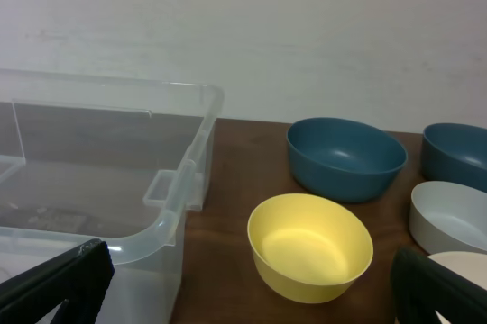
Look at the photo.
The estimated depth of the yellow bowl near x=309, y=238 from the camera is 33.1 cm.
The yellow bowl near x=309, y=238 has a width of 11.5 cm.
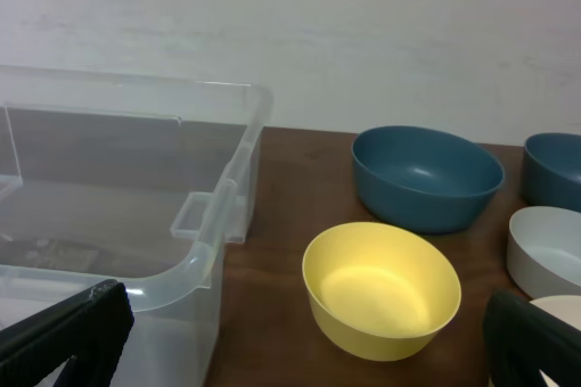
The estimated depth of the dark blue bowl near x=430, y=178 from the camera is 48.8 cm.
